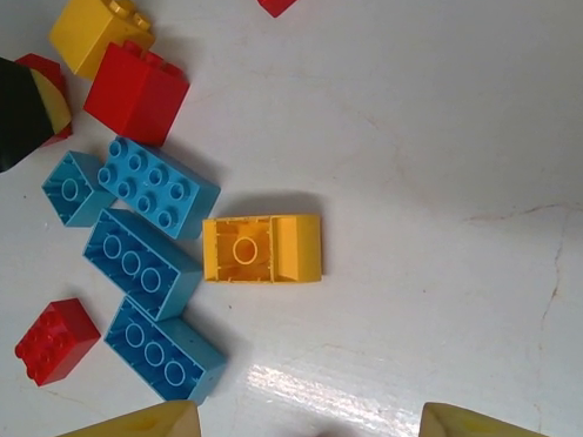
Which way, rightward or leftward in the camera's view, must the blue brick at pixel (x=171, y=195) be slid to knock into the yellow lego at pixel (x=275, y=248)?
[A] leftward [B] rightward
B
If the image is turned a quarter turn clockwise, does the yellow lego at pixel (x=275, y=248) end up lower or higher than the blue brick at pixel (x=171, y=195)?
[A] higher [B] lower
B
